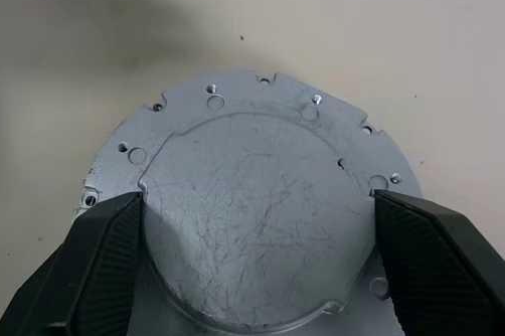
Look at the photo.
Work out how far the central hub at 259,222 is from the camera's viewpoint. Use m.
0.093
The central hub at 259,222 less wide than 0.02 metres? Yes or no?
no
